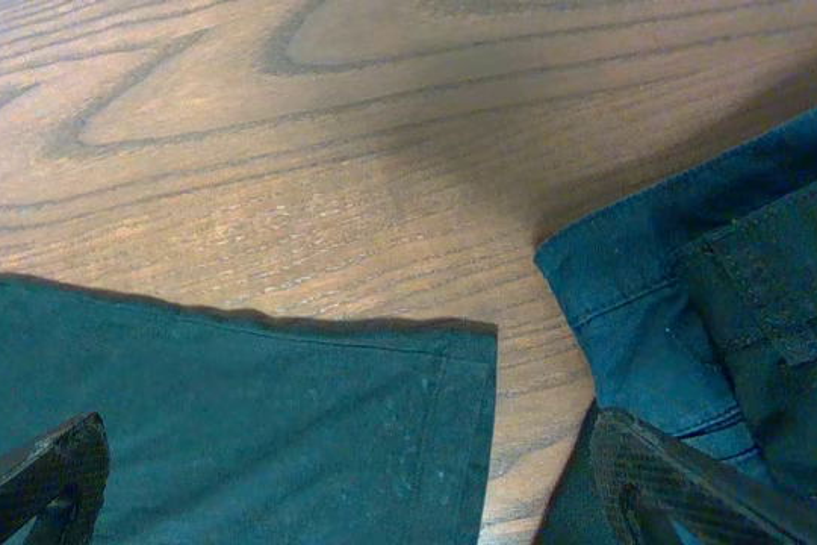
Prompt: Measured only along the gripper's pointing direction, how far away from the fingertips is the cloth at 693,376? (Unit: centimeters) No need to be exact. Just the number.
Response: 8

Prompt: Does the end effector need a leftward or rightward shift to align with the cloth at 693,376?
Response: right

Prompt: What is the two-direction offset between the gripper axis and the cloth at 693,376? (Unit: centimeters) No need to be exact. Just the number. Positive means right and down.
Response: [13, 4]

